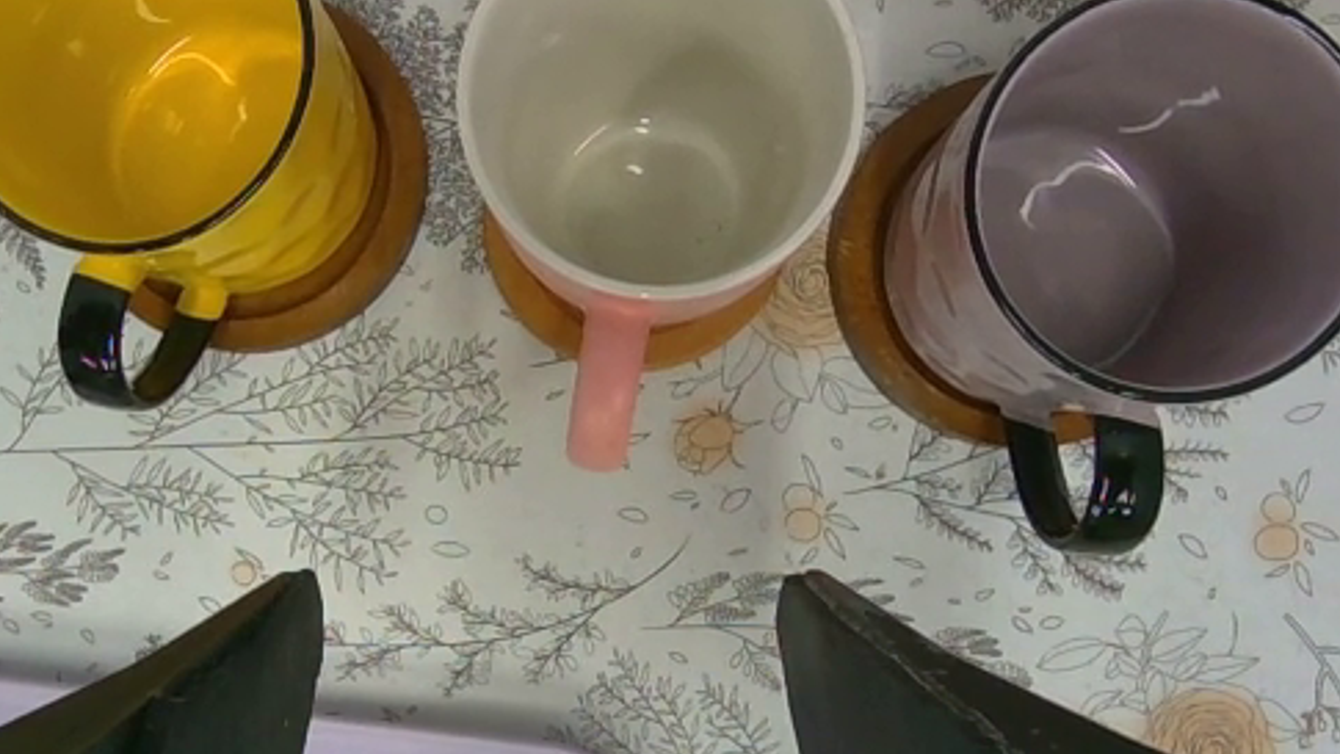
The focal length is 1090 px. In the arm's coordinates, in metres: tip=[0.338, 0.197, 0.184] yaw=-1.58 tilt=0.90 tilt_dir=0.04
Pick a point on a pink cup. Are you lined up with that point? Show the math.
Pink cup: pixel (664, 64)
Going straight down, the gripper lands at: (590, 540)
Error right in the image ≈ 0.021 m
Error up in the image ≈ 0.125 m
Image right, in the arm's axes = (cos(yaw), sin(yaw)) = (cos(-1.58), sin(-1.58)) = (-0.009, -1.000)
Image up, in the arm's axes = (-sin(yaw), cos(yaw)) = (1.000, -0.009)
Move = error right × image right + error up × image up = 0.021 × (-0.009, -1.000) + 0.125 × (1.000, -0.009) = (0.125, -0.022) m
Target = tip + move = (0.338, 0.197) + (0.125, -0.022) = (0.463, 0.175) m
Length of the move = √(0.125² + (-0.022)²) = 0.127 m
Lined up (within 0.02 m)? 0.127 ≥ 0.02, so no
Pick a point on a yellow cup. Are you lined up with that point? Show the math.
Yellow cup: pixel (147, 92)
Going straight down, the gripper lands at: (590, 540)
Error right in the image ≈ -0.126 m
Error up in the image ≈ 0.130 m
Image right, in the arm's axes = (cos(yaw), sin(yaw)) = (cos(-1.58), sin(-1.58)) = (-0.009, -1.000)
Image up, in the arm's axes = (-sin(yaw), cos(yaw)) = (1.000, -0.009)
Move = error right × image right + error up × image up = -0.126 × (-0.009, -1.000) + 0.130 × (1.000, -0.009) = (0.131, 0.125) m
Target = tip + move = (0.338, 0.197) + (0.131, 0.125) = (0.469, 0.322) m
Length of the move = √(0.131² + 0.125²) = 0.181 m
Lined up (within 0.02 m)? 0.181 ≥ 0.02, so no
